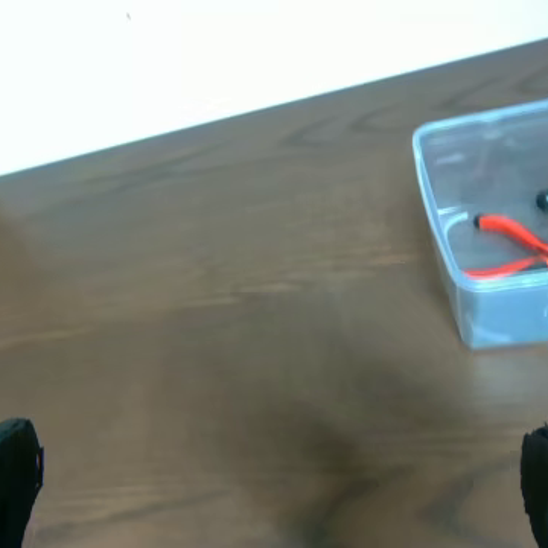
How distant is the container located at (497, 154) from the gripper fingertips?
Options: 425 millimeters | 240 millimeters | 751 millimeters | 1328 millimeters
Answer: 425 millimeters
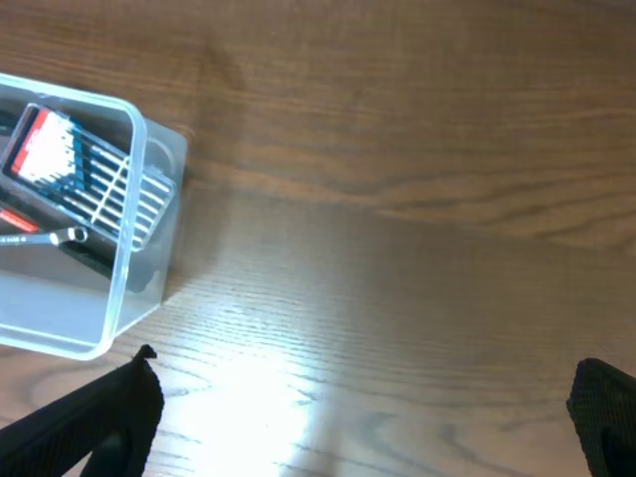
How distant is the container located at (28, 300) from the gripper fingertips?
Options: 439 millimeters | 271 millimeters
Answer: 439 millimeters
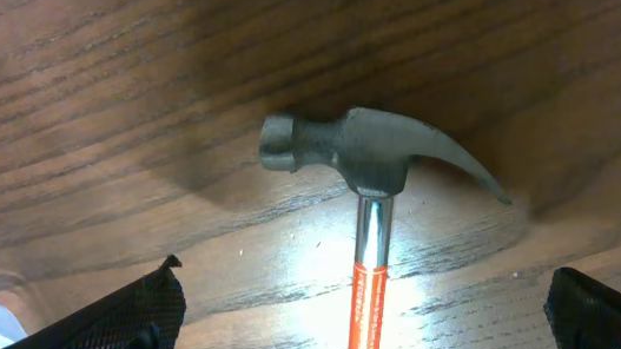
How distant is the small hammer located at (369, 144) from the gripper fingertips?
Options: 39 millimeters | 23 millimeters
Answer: 39 millimeters
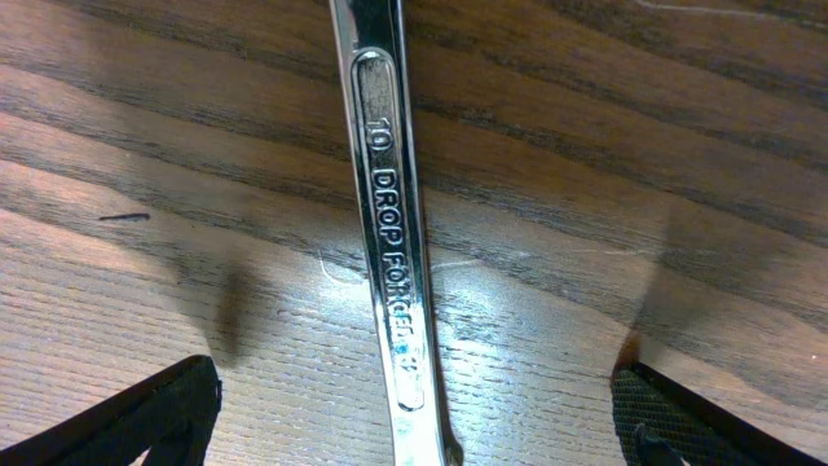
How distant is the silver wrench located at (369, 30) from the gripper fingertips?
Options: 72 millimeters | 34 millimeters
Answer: 72 millimeters
